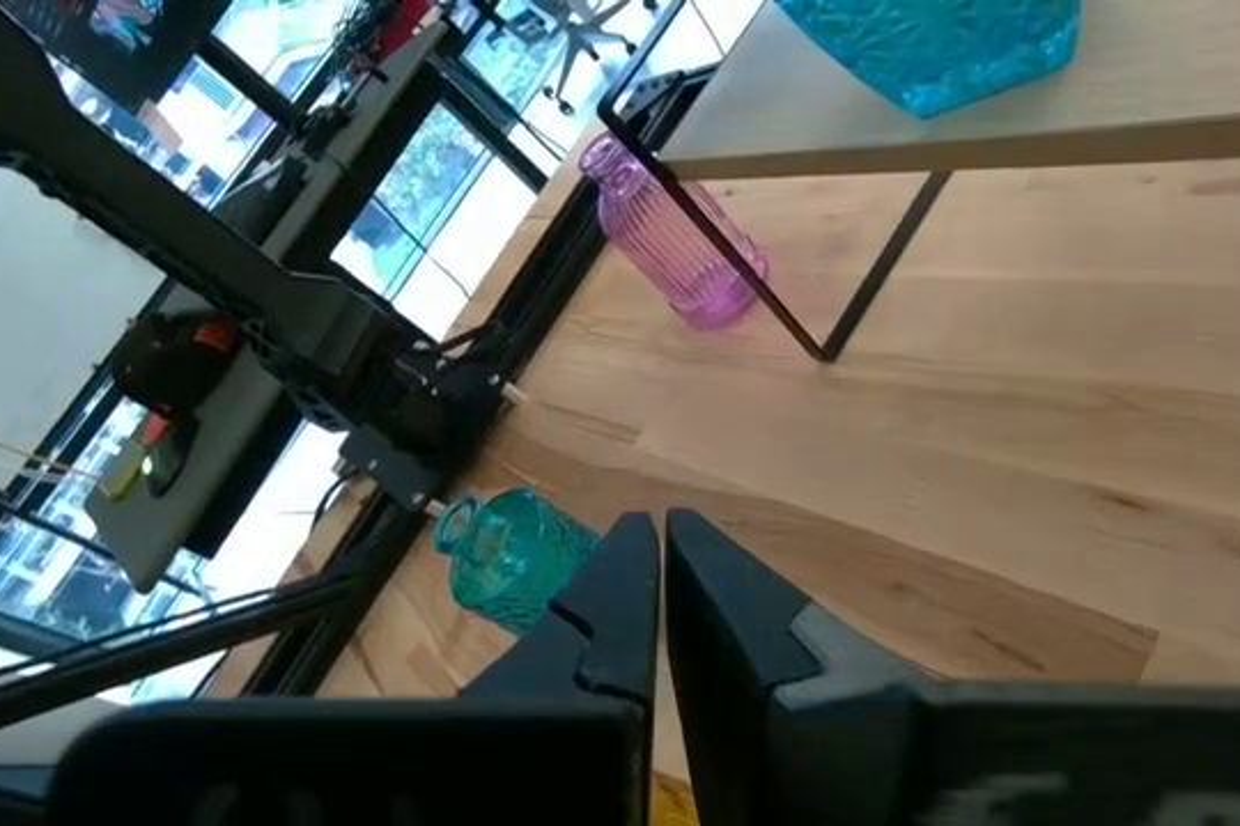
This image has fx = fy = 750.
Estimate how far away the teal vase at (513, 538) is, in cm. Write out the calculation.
Real size ≈ 6.1 cm
Edge pixels: (466, 609), (540, 498)
Size in the image = √((540 − 466)² + (609 − 498)²) = 133 px
Distance = focal length × real size / size in the image = 750 × 6.1 / 133 = 34.4 cm
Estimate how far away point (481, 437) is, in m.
0.592
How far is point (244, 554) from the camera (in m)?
0.881
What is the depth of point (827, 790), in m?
0.048
